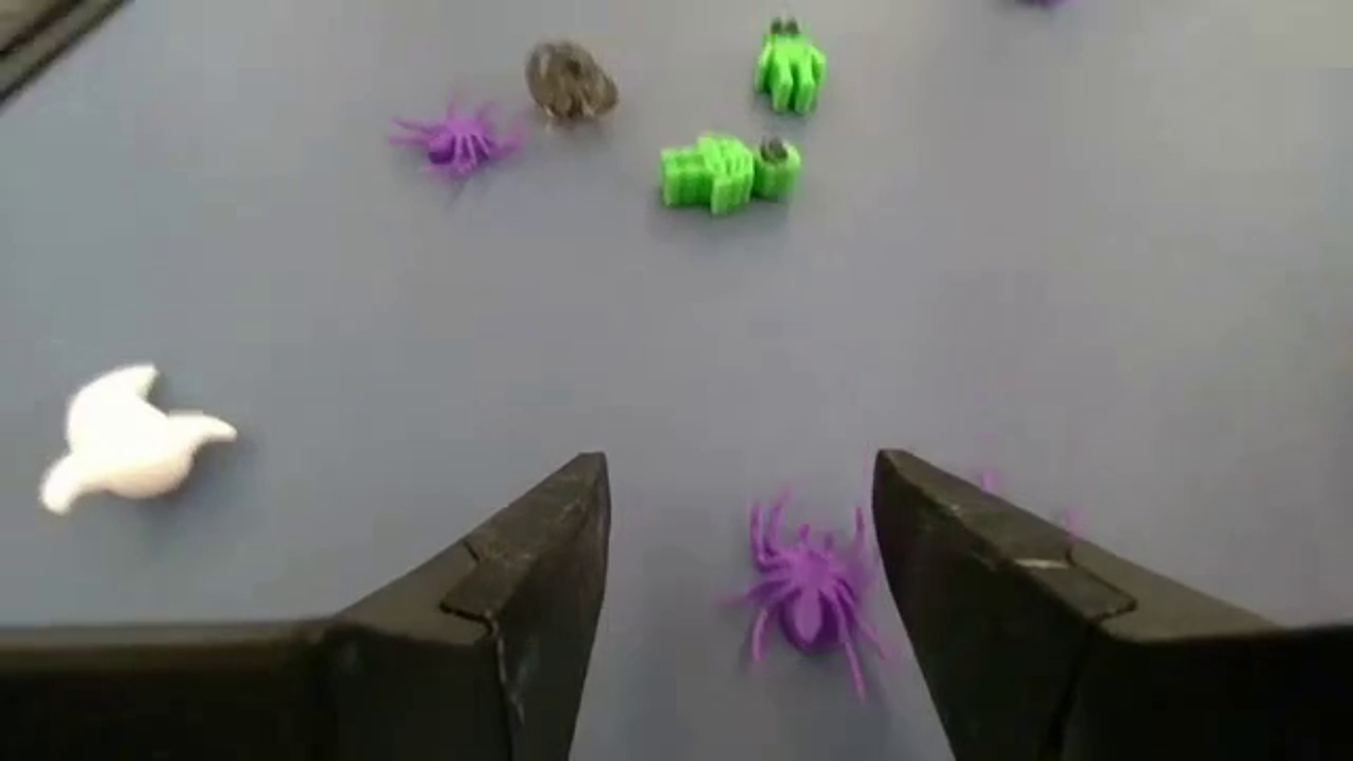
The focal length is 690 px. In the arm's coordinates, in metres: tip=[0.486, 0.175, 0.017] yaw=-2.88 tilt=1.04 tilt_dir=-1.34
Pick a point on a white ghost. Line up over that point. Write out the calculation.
White ghost: pixel (123, 436)
Going straight down, the gripper lands at: (723, 543)
Gap right in the picture: about -0.102 m
Gap up in the picture: about 0.010 m
Picture right, in the arm's axes = (cos(yaw), sin(yaw)) = (cos(-2.88), sin(-2.88)) = (-0.966, -0.259)
Picture up, in the arm's axes = (-sin(yaw), cos(yaw)) = (0.259, -0.966)
Move = gap right * picture right + gap up * picture up = -0.102 * (-0.966, -0.259) + 0.010 * (0.259, -0.966) = (0.101, 0.017) m
Target = tip + move = (0.486, 0.175) + (0.101, 0.017) = (0.587, 0.192) m
Distance to move = sqrt(0.101^2 + 0.017^2) = 0.102 m
Already lined up (within 0.02 m)? 0.102 >= 0.02, so no
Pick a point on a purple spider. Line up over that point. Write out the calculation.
Purple spider: pixel (806, 588)
Going straight down, the gripper lands at: (723, 543)
Gap right in the picture: about 0.014 m
Gap up in the picture: about -0.008 m
Picture right, in the arm's axes = (cos(yaw), sin(yaw)) = (cos(-2.88), sin(-2.88)) = (-0.966, -0.259)
Picture up, in the arm's axes = (-sin(yaw), cos(yaw)) = (0.259, -0.966)
Move = gap right * picture right + gap up * picture up = 0.014 * (-0.966, -0.259) + (-0.008) * (0.259, -0.966) = (-0.016, 0.004) m
Target = tip + move = (0.486, 0.175) + (-0.016, 0.004) = (0.470, 0.179) m
Distance to move = sqrt((-0.016)^2 + 0.004^2) = 0.016 m
Already lined up (within 0.02 m)? 0.016 < 0.02, so yes
